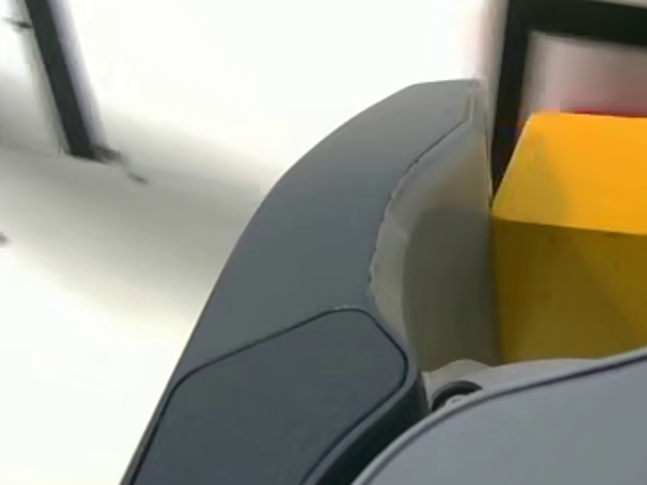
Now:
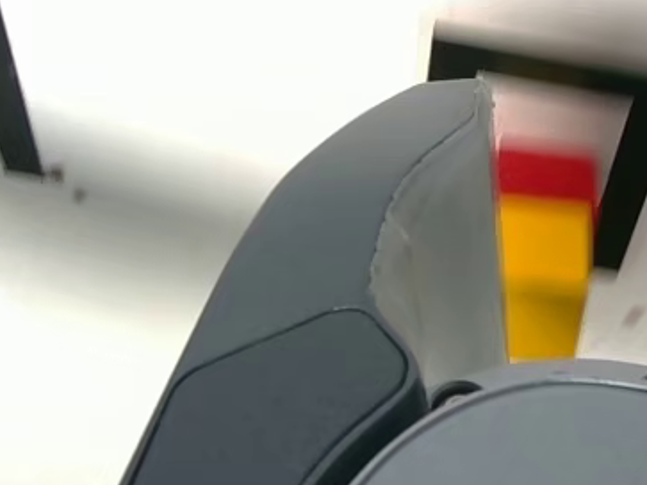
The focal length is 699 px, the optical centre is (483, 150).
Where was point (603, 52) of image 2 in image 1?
out of view
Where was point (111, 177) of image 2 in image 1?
[168, 157]
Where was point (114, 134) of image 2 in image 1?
[170, 111]
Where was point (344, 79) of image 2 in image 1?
[405, 40]
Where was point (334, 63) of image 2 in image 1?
[393, 23]
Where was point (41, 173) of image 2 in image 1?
[100, 156]
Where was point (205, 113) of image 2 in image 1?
[261, 84]
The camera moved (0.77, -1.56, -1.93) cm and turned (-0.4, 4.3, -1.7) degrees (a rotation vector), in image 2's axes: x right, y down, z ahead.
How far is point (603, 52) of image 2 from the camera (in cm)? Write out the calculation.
Same point in image 1: out of view, so can't triangulate
Depth ≈ 25.7 cm
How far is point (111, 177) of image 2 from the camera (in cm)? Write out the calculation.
Same point in image 1: (168, 157)
Lens distortion: small
With the camera's turn undone = (168, 157) rotated by (0.4, -4.3, 1.7) degrees = (103, 142)
Parallax in y = 142 − 177 = -35 px
Pixels from centre = 142 − 150 = -8 px
Depth = (focal length × move down − pixels from centre × move ahead) / parallax = (699 × (-1.56) − (-8) × (-1.93)) / (-35) = (-1090.44 − 15.44) / (-35) = -1105.88 / (-35) = 31.6 cm
